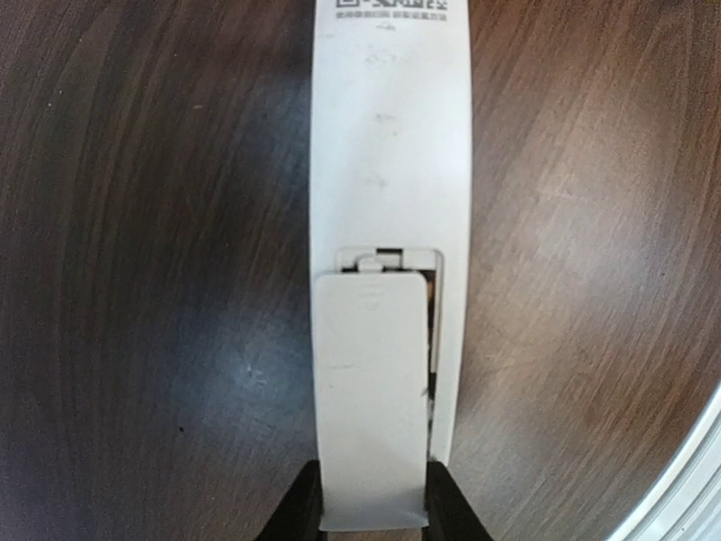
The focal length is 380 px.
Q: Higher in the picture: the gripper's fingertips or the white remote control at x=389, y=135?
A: In the picture, the white remote control at x=389, y=135 appears higher than the gripper's fingertips.
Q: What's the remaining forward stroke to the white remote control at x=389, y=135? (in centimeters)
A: The white remote control at x=389, y=135: 1.9 centimeters.
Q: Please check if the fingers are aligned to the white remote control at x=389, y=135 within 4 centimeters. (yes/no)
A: no
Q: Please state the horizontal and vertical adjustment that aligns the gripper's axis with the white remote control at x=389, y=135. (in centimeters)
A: The gripper should go 0.3 centimeters right and 8.3 centimeters up.
